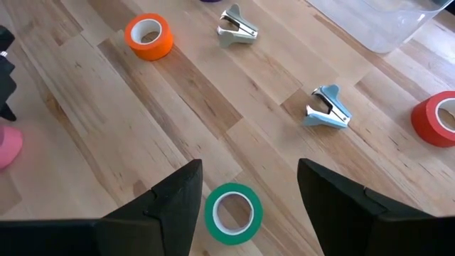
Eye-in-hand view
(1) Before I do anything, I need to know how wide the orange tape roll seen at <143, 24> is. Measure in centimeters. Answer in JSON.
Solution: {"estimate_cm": 6.0}
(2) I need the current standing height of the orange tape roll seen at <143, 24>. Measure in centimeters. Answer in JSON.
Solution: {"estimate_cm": 2.6}
